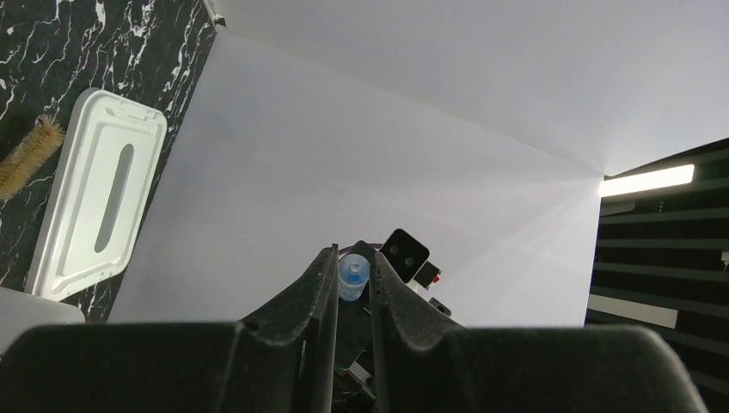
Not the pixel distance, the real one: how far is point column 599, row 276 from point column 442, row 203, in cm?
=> approx. 207.2 cm
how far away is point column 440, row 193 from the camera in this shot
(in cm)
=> approx. 82.9 cm
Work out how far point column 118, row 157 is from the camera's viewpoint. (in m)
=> approx. 0.531 m
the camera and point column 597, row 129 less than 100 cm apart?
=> yep
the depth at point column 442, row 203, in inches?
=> approx. 32.5 in
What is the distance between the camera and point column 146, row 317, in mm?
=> approx. 724 mm
